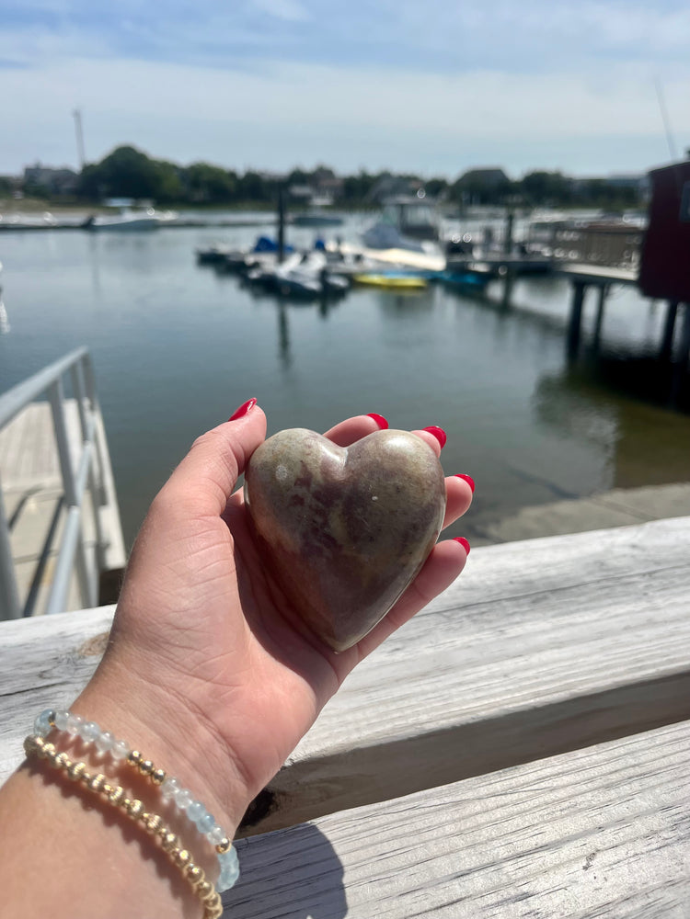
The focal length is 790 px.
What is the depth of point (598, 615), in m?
1.54
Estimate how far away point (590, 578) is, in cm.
162.9
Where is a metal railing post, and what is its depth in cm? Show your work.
Position in the image: (70, 488)
Edge pixels: (53, 383), (88, 606)
Size in pixels = sqrt((88 - 53)**2 + (606 - 383)**2) = 226 px
Actual size ~ 85.0 cm
Distance = focal length * actual size / size in pixels = 790 * 85.0 / 226 = 297.1 cm
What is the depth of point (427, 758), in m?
1.33
